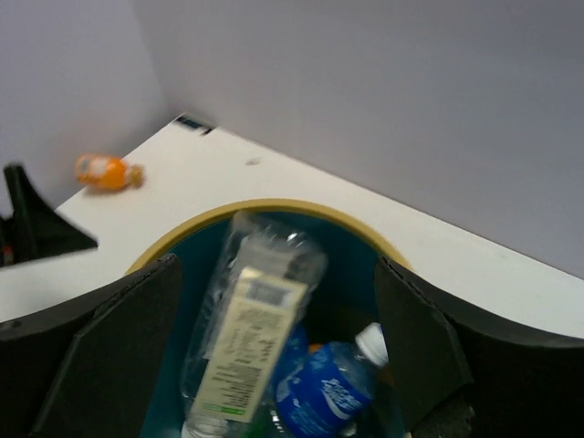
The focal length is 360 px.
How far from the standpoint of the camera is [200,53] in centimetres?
71.7

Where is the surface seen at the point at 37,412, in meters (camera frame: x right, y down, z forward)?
(-0.049, 0.036, 0.068)

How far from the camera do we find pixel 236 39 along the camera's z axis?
63.9 centimetres

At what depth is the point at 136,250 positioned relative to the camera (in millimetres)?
644

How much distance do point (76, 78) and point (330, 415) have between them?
2.461 feet

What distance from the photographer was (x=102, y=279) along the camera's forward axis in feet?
2.012

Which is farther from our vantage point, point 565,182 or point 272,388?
point 565,182

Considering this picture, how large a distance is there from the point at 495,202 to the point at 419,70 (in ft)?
0.790

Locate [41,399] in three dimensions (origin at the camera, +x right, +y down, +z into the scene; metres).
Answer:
(-0.047, 0.033, 0.067)

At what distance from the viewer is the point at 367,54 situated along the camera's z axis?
519mm

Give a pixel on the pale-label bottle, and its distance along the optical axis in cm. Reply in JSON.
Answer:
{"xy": [248, 332], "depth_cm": 28.5}

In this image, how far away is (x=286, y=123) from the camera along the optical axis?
71.4cm

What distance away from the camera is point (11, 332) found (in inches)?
2.75

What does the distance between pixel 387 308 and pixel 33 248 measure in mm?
362

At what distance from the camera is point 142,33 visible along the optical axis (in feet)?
2.517

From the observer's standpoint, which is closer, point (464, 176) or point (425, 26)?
point (425, 26)

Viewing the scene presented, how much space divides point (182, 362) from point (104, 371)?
0.300 meters

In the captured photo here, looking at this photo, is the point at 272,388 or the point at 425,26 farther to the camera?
the point at 425,26
